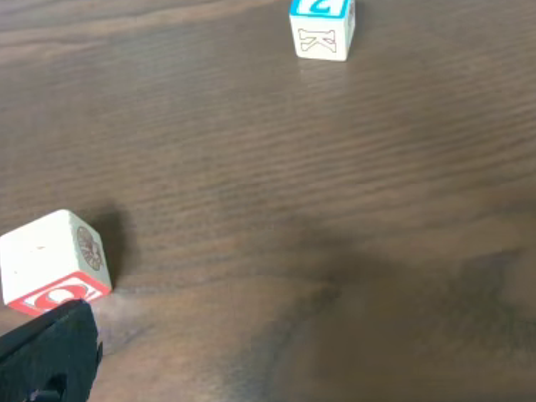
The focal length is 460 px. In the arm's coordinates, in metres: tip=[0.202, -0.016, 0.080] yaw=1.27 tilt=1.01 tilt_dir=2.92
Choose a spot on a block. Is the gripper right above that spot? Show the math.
Block: at (54, 272)
Spot straight below the gripper: (343, 392)
Gap right in the picture: about -0.109 m
Gap up in the picture: about 0.038 m
Picture right, in the arm's axes = (cos(yaw), sin(yaw)) = (cos(1.27), sin(1.27)) = (0.296, 0.955)
Picture up, in the arm's axes = (-sin(yaw), cos(yaw)) = (-0.955, 0.296)
Move = gap right * picture right + gap up * picture up = -0.109 * (0.296, 0.955) + 0.038 * (-0.955, 0.296) = (-0.069, -0.093) m
Goal = tip + move = (0.202, -0.016) + (-0.069, -0.093) = (0.133, -0.109) m
Length of the move = sqrt((-0.069)^2 + (-0.093)^2) = 0.116 m
Lined up (within 0.02 m)? 0.116 >= 0.02, so no
